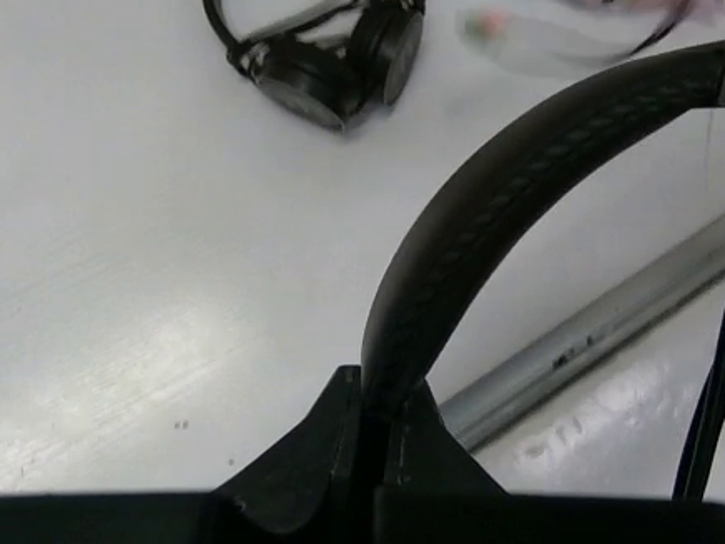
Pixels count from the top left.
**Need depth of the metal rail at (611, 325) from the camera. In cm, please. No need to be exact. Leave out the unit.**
49

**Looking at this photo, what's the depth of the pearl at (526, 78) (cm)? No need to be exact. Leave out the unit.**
no pearl visible

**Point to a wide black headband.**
(546, 140)

